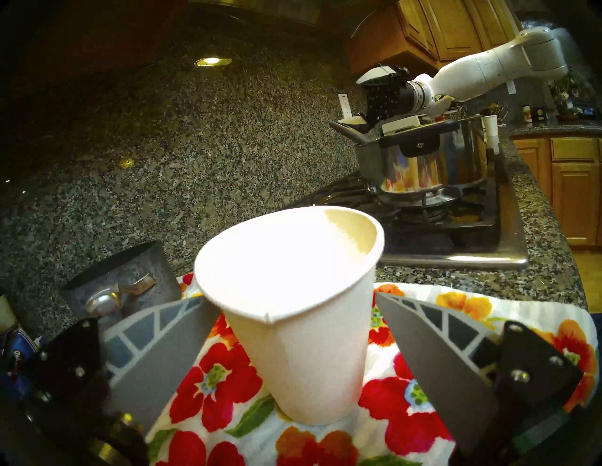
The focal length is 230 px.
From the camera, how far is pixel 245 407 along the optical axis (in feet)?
0.47

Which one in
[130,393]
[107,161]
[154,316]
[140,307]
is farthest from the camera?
[107,161]

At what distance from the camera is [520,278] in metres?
0.17

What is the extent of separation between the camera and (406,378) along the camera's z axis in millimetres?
130

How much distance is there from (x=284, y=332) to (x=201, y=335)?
0.04 meters

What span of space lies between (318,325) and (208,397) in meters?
0.15

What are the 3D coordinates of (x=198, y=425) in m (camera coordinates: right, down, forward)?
(-0.070, 0.131, 0.134)

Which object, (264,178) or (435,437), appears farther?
(264,178)

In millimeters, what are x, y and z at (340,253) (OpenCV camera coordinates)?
(22, 11, 123)

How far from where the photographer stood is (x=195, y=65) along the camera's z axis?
0.50 metres

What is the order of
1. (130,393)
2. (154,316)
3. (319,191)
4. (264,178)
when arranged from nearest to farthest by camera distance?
(130,393) → (154,316) → (264,178) → (319,191)

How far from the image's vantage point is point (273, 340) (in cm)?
7.4

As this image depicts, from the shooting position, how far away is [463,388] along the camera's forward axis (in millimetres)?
53

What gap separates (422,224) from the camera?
0.29 m

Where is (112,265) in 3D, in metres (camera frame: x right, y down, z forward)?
(-0.307, 0.051, 0.334)

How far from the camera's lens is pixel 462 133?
0.26 m

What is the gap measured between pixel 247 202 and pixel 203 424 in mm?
537

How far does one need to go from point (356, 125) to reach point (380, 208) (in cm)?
18.6

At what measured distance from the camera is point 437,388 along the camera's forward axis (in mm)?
63

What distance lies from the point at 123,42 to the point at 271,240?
0.50 meters

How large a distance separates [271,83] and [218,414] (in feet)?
2.60

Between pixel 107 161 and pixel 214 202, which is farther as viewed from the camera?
pixel 214 202

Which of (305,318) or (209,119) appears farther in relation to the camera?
(209,119)
